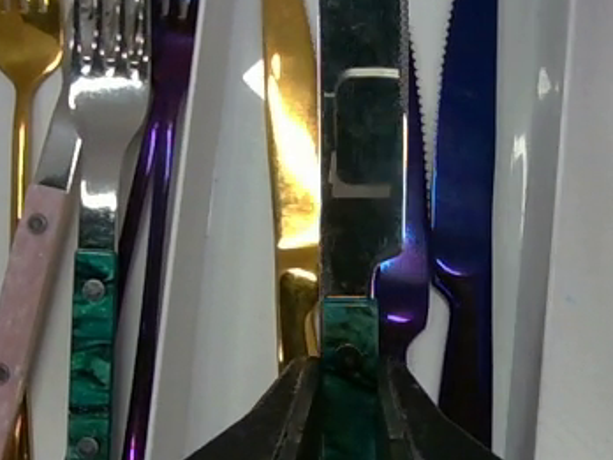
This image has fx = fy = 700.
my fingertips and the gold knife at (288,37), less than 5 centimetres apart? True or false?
false
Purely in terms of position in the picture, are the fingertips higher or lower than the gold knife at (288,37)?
lower
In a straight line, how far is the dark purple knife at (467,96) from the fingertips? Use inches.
4.3 inches
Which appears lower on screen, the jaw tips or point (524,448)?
point (524,448)
